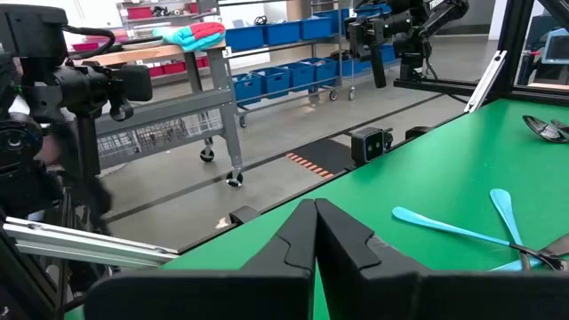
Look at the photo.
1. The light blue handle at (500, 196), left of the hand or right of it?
From what I can see, right.
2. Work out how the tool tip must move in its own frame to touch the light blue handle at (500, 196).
The gripper should go 24.4 centimeters right, 10.1 centimeters down and 20.3 centimeters forward.
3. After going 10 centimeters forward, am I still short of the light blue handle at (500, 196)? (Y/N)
Y
